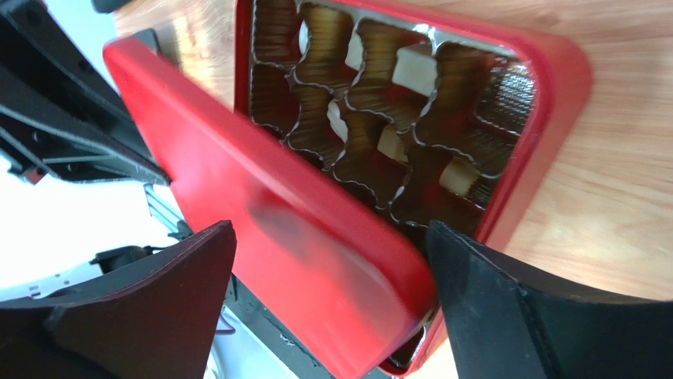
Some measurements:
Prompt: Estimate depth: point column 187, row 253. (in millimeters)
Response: Point column 187, row 253 is at a depth of 103 mm.

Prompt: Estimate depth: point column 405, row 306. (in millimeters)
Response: Point column 405, row 306 is at a depth of 110 mm.

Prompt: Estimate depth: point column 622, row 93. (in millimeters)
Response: Point column 622, row 93 is at a depth of 131 mm.

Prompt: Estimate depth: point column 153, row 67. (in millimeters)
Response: Point column 153, row 67 is at a depth of 154 mm.

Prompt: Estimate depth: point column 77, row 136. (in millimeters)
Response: Point column 77, row 136 is at a depth of 201 mm.

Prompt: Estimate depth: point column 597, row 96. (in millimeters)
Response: Point column 597, row 96 is at a depth of 136 mm.

